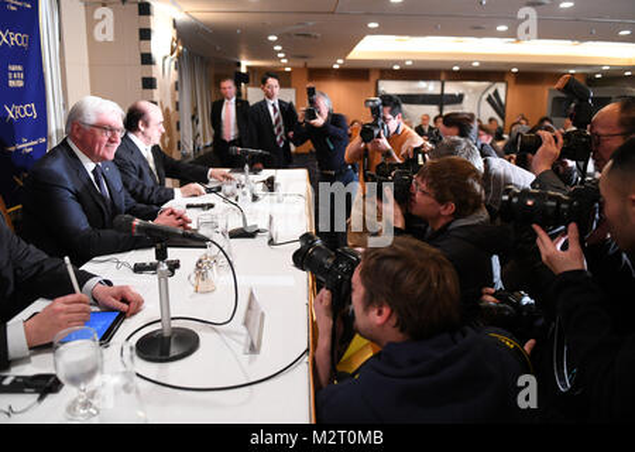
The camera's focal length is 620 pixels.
I want to know how far the microphone at x=153, y=229 is from the camera.
(A) 2.00 m (B) 2.96 m (C) 1.34 m
C

In this picture, how far from the camera is the microphone stand?
(A) 0.74 m (B) 1.37 m
B

Estimate the real-world distance between the drinking glass at x=78, y=367 and pixel x=548, y=213.
(A) 0.58 m (B) 1.01 m
B

Find the depth of the drinking glass at x=78, y=367.
(A) 3.91 m (B) 7.25 m (C) 2.11 m (D) 1.14 m
D

